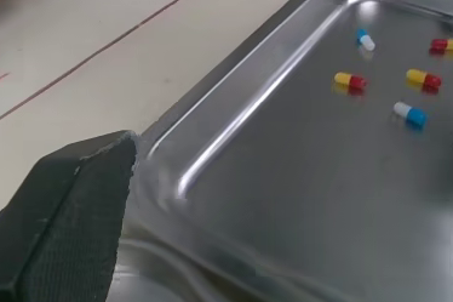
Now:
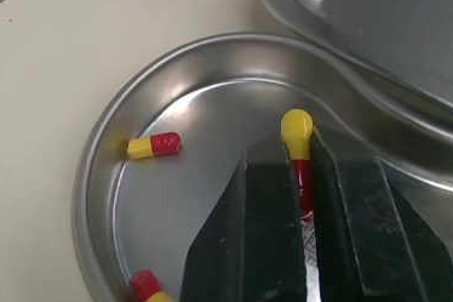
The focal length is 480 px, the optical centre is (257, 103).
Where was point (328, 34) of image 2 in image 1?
[179, 237]
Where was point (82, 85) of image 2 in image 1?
out of view
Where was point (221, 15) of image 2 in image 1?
hidden
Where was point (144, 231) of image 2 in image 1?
out of view
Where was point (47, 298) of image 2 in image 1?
out of view
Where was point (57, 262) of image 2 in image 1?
out of view
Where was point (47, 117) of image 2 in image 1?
out of view
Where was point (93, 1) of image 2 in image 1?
out of view
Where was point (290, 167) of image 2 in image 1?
on the gripper
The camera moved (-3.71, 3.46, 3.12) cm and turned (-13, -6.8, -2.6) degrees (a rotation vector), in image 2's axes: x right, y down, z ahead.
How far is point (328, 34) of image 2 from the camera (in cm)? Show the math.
Same point in image 1: (179, 237)
Lens distortion: small
With the camera's turn undone = (179, 237) rotated by (13, 6.8, 2.6) degrees = (235, 122)
Parallax in x = 235 - 328 = -93 px
Pixels from centre = 235 - 257 = -22 px
Depth = (focal length × move right - pixels from centre × move ahead) / parallax = (480 × (-3.71) - (-22) × 3.12) / (-93) = (-1780.8 - (-68.64)) / (-93) = -1712.16 / (-93) = 18.4 cm
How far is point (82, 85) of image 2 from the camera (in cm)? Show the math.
Same point in image 1: out of view, so can't triangulate
Depth ≈ 19.6 cm
